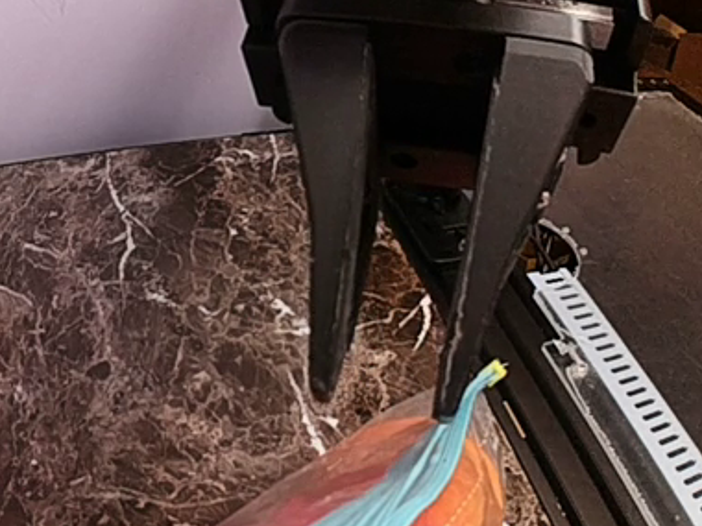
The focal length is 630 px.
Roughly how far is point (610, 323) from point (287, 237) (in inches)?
10.48

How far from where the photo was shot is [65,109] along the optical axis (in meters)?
0.631

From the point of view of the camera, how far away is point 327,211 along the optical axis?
128mm

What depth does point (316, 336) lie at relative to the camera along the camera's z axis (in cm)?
12.8

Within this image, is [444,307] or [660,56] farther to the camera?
[660,56]

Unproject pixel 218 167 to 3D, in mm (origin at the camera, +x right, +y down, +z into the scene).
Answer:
(-125, -92, 590)

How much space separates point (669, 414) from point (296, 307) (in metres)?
0.277

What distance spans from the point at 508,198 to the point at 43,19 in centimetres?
60.4

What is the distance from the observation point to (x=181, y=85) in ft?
2.153

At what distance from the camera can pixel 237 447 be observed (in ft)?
1.169

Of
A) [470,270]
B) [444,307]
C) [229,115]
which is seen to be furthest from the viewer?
[229,115]

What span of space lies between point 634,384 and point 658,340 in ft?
0.186

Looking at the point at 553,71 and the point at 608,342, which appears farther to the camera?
the point at 608,342

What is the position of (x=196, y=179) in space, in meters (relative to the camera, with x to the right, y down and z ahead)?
(-0.142, -0.077, 0.570)

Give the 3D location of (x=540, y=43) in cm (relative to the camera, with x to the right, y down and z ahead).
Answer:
(4.1, -4.6, 12.6)

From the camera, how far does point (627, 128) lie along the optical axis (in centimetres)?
73.7

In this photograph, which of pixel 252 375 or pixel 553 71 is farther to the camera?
pixel 252 375

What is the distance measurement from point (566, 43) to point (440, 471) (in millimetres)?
91

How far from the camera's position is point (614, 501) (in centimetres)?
34.5

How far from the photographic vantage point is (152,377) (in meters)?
0.389

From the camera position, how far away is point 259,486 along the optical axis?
33.8 cm

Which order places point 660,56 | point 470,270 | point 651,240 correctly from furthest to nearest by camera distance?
point 660,56, point 651,240, point 470,270

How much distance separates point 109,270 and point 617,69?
41.1 centimetres
